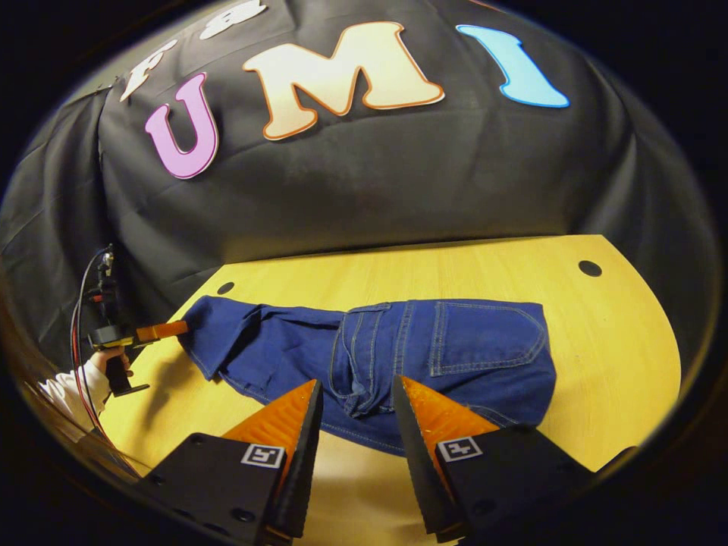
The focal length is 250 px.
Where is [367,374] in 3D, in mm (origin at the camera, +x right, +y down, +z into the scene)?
(4, 124, 242)

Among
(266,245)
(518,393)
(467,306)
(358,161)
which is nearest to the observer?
(518,393)

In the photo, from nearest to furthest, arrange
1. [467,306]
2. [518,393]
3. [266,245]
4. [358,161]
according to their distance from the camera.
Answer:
[518,393] < [467,306] < [358,161] < [266,245]

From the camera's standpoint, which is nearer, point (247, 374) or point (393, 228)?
point (247, 374)

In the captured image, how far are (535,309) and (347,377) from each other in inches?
9.63

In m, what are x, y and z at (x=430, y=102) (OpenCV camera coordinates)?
(0.129, -0.367, 0.338)

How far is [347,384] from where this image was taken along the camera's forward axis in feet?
0.829

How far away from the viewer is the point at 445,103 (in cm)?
33.4

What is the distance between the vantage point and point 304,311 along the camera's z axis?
40.2 centimetres

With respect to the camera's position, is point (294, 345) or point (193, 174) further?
point (193, 174)

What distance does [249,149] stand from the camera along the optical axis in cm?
43.6

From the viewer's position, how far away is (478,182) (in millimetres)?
428

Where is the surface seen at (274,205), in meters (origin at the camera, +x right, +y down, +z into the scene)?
(-0.217, -0.188, 0.539)

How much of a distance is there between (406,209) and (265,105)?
415 millimetres

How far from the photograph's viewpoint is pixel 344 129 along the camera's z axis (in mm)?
400

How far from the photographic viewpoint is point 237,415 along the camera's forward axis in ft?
0.855

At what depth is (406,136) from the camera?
395mm

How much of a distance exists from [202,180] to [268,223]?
0.789 feet

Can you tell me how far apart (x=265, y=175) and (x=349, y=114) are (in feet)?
0.806

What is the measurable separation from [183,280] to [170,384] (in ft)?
2.061

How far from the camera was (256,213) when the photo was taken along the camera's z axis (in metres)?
0.562

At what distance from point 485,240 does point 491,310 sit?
34.0 centimetres

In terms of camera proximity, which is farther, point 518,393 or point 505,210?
point 505,210
